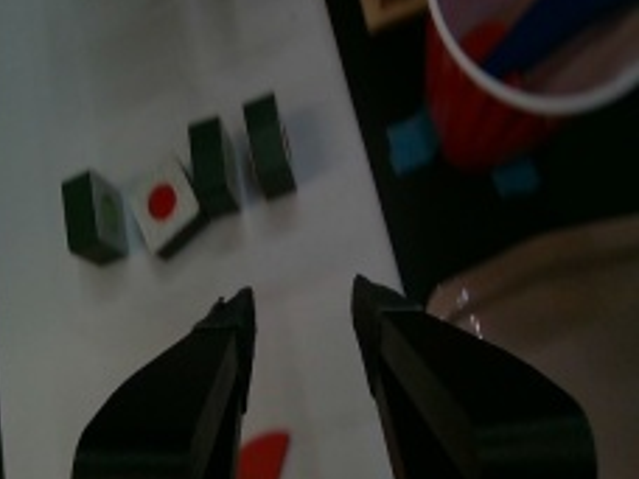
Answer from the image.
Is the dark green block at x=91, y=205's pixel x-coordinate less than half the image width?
yes
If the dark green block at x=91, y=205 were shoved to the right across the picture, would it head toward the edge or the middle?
the middle
